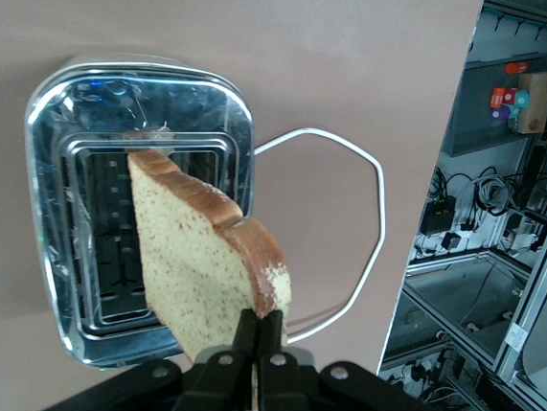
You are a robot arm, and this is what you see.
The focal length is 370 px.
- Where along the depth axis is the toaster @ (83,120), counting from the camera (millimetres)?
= 235
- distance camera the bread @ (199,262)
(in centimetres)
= 17.9
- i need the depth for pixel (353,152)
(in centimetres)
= 55.4
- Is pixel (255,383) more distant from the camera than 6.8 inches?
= no
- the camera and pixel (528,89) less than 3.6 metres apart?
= yes
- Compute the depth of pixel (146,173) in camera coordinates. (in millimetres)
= 205
